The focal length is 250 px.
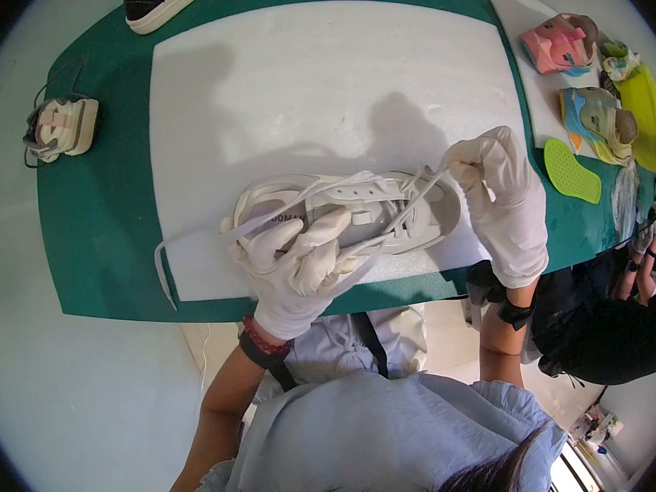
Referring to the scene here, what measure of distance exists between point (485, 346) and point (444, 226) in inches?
8.06

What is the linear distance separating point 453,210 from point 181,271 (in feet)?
1.09

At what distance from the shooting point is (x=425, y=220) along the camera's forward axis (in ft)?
0.77

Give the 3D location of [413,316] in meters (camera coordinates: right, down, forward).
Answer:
(0.169, 0.139, 0.465)

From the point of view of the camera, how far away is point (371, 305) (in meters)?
0.32

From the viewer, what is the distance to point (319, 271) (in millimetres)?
192

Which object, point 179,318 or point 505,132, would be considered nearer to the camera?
point 505,132

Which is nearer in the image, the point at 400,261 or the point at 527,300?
the point at 527,300

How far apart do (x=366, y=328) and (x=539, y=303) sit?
62.9 centimetres

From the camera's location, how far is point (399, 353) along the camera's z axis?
1.366ft

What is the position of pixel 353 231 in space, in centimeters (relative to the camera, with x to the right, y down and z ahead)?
(2.4, -1.4, 23.8)

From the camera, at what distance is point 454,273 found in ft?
1.03

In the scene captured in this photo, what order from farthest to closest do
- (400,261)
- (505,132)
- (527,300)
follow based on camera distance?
(400,261)
(527,300)
(505,132)

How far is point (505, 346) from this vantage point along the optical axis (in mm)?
260

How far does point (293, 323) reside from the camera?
249 mm

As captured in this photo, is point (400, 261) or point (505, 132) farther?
point (400, 261)

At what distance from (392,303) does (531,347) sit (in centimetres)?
79.7

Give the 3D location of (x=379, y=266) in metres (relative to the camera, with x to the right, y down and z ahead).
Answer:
(0.061, 0.024, 0.294)

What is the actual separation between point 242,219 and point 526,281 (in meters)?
0.25

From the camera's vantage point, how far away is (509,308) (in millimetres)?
210

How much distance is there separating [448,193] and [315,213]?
5.39 inches

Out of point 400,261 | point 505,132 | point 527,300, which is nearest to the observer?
point 505,132

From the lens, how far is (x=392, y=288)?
31.4cm
